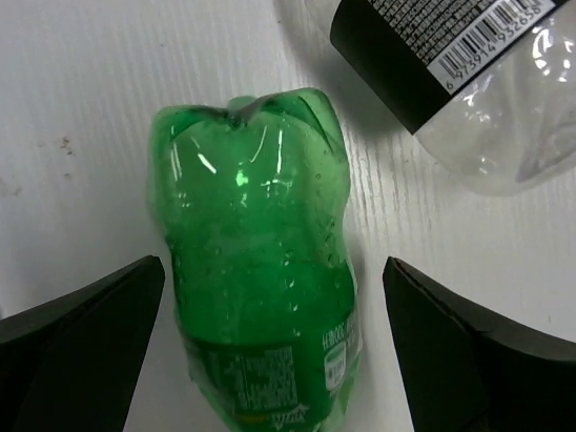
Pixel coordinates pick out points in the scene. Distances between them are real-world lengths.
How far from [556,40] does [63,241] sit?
0.582 feet

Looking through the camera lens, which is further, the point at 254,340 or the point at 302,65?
the point at 302,65

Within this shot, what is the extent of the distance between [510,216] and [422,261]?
4.2cm

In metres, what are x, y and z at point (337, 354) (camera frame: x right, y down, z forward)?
(0.014, 0.040, 0.119)

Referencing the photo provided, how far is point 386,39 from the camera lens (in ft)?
0.37

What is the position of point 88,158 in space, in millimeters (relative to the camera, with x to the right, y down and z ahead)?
(-78, -23, 161)

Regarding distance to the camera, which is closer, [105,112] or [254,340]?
[254,340]

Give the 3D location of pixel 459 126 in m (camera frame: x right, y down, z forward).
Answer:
(0.048, -0.025, 0.115)

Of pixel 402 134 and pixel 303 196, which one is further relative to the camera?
pixel 402 134

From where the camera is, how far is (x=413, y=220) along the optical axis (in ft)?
0.56

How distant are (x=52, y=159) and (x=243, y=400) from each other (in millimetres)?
118

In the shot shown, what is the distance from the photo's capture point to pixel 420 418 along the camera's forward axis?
0.11 m

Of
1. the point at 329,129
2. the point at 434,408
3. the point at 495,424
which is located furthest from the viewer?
the point at 329,129

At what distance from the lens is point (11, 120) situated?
0.16 m

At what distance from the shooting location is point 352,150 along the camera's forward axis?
16.6 cm

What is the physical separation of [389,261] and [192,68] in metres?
0.10

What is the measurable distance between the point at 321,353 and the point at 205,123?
0.07 meters

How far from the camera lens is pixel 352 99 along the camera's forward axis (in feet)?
0.53

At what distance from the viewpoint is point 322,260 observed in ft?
0.39

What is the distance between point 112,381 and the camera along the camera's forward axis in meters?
0.11

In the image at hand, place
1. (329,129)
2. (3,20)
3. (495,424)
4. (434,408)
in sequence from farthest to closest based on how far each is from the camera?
(3,20) → (329,129) → (434,408) → (495,424)

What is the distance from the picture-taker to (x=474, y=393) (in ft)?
0.26

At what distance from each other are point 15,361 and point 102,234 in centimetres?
10.1
